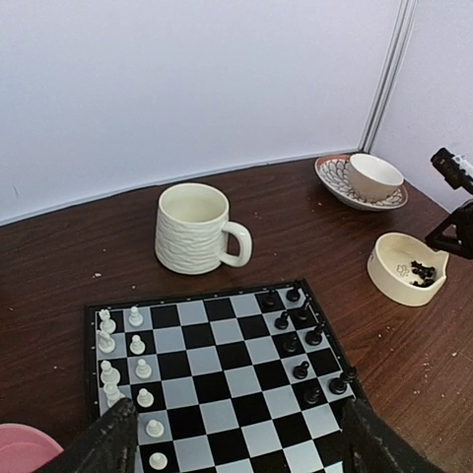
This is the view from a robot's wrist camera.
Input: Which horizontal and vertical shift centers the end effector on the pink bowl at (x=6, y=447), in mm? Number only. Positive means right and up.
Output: -221, -178
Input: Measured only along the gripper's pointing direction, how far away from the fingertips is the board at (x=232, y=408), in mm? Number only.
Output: 140
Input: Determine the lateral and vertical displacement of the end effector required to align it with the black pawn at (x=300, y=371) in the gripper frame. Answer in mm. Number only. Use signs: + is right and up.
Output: 62, -167
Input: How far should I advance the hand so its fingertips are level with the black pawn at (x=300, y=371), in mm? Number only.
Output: 181
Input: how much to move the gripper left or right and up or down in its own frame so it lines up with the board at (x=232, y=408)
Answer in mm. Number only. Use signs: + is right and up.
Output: -8, -177
